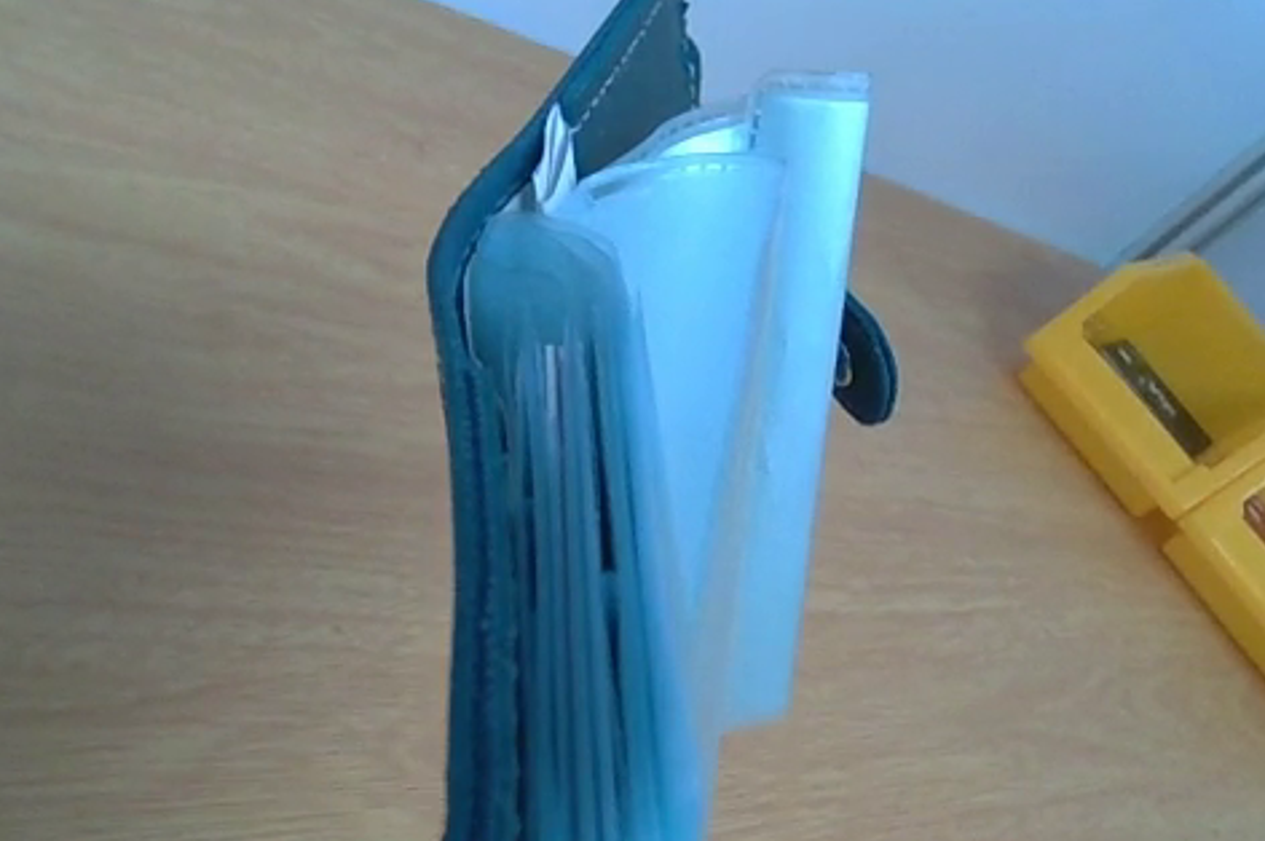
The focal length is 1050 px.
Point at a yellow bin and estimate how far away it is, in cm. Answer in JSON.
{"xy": [1159, 373], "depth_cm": 67.0}
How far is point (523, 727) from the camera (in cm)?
6.9
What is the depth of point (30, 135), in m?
0.299
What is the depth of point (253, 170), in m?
0.343
